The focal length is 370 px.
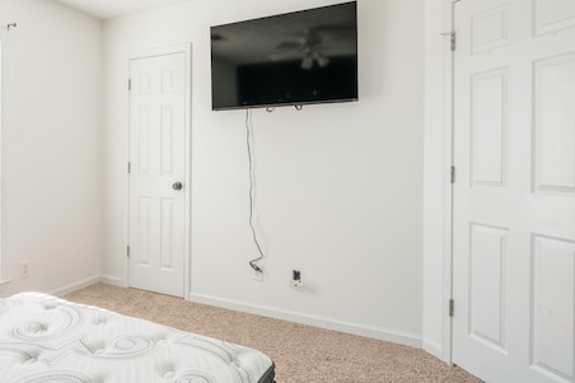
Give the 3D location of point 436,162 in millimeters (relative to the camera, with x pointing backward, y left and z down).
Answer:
(-2385, -902, -193)

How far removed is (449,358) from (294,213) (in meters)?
1.27

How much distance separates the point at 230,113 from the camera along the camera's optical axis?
289 centimetres

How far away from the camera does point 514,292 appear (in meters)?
2.04

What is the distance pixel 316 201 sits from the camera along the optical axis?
273 centimetres

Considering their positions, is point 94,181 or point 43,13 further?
point 94,181

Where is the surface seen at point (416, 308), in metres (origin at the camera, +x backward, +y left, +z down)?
(-2.56, -0.81, 0.74)

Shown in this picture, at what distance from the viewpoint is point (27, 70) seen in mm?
2602

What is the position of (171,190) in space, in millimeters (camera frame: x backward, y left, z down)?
(-3133, 1037, -17)

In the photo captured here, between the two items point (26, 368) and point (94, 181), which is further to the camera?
point (94, 181)

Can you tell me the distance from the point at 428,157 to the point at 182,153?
189cm

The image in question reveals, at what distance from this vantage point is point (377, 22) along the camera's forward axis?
2486mm

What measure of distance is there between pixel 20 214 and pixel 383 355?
279cm

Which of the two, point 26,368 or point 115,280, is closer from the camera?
point 26,368

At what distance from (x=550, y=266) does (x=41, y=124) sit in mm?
3452

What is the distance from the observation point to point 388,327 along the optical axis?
8.64ft

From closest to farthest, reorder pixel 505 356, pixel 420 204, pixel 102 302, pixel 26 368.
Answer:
pixel 26 368 → pixel 505 356 → pixel 420 204 → pixel 102 302

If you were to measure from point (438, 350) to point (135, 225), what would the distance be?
2.54 m

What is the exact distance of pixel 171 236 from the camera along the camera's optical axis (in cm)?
316

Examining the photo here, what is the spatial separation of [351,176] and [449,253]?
0.75 meters

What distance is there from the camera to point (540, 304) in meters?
1.94

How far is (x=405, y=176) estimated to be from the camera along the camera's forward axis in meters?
2.52

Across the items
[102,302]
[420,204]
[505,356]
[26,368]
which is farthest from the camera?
[102,302]
